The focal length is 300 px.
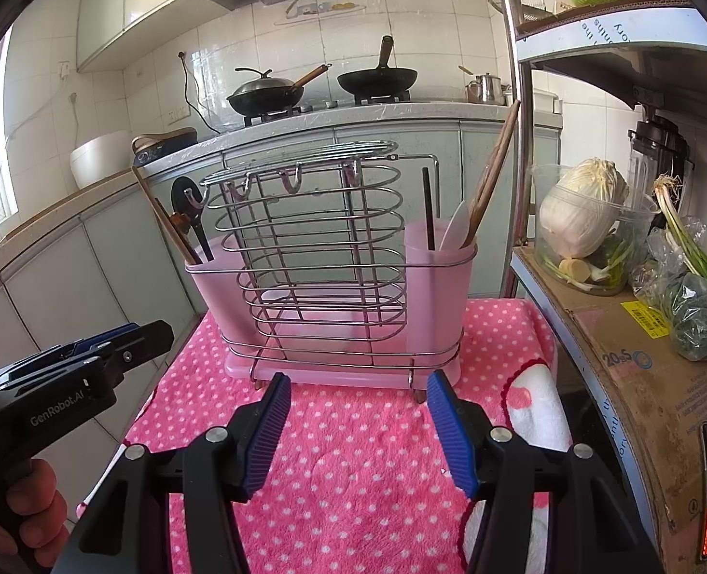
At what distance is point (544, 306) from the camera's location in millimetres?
391

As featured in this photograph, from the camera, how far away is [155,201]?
235mm

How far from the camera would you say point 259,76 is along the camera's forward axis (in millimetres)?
1175

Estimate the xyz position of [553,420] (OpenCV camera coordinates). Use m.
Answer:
(0.195, 0.129, 0.221)

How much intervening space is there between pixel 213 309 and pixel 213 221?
33.90 inches

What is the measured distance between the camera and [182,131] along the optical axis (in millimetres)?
962

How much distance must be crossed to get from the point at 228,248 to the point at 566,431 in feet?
1.225

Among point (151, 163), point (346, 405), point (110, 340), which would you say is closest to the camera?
point (110, 340)

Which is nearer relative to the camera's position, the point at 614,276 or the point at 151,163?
the point at 614,276

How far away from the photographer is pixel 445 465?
0.726 feet

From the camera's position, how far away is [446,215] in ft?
3.155

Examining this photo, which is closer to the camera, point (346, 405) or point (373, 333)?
point (346, 405)

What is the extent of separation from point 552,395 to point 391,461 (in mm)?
180

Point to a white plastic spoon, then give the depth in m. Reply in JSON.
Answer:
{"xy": [457, 226], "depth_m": 0.197}

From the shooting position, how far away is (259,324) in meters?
0.314

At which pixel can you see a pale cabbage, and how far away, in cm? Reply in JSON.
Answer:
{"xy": [585, 214], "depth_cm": 30.8}

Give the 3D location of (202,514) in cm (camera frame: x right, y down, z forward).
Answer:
(-3.4, 4.9, 4.4)

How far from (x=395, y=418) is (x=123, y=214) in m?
1.107

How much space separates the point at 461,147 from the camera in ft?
2.727
